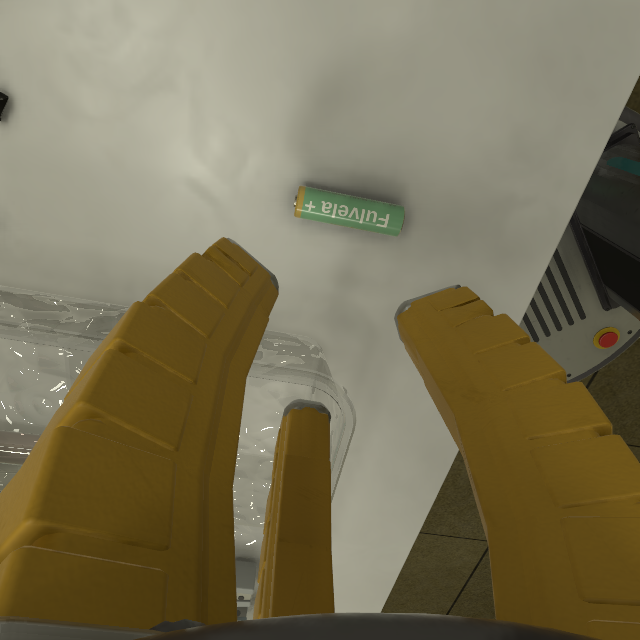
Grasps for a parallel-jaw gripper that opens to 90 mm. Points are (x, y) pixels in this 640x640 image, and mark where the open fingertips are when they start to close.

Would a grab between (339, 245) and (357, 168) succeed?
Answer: Yes

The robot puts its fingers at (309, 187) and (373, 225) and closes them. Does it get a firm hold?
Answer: No

